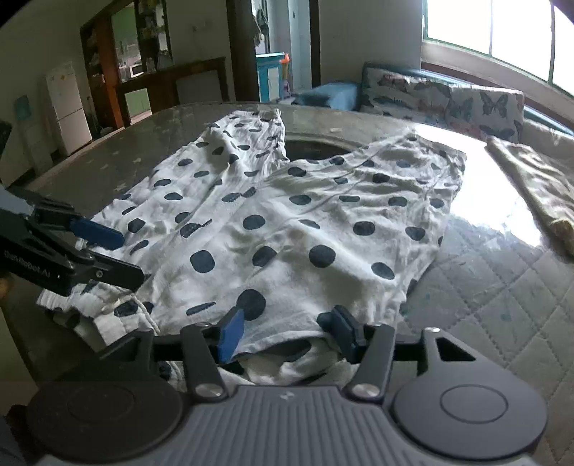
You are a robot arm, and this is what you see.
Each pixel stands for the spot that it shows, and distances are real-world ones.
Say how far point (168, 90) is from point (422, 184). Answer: Looks like 294.0 cm.
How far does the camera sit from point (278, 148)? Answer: I'd say 36.0 cm.
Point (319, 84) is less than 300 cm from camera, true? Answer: Yes
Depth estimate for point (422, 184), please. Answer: It's roughly 28.8 cm from the lens.
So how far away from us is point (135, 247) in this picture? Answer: It's 21.7 cm away.
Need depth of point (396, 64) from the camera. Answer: 146.9 cm from the camera.
